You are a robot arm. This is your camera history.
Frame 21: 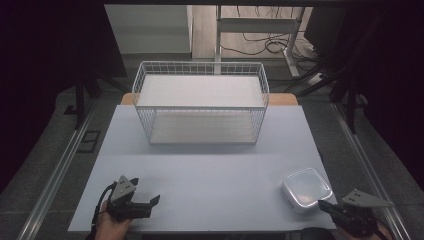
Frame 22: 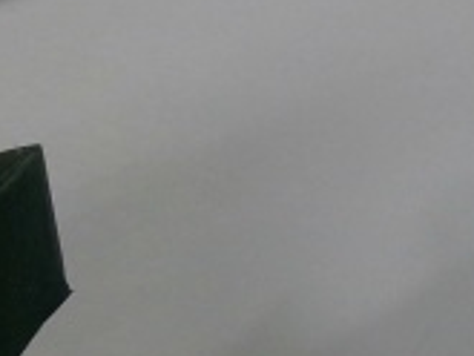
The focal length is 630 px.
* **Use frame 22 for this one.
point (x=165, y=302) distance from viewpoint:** 146 mm.
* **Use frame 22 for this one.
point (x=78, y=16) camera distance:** 205 mm.
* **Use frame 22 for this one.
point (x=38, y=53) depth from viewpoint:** 195 mm.
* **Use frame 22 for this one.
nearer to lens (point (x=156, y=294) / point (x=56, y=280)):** Point (x=56, y=280).
